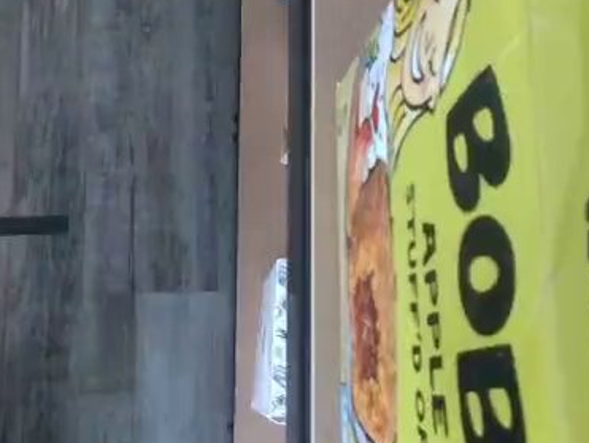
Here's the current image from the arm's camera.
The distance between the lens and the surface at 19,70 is 40.5in.
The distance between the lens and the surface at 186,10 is 41.8in.
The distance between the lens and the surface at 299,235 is 11.8in.
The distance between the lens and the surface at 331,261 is 11.2in.
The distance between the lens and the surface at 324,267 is 11.2in.
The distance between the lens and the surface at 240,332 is 36.7in.
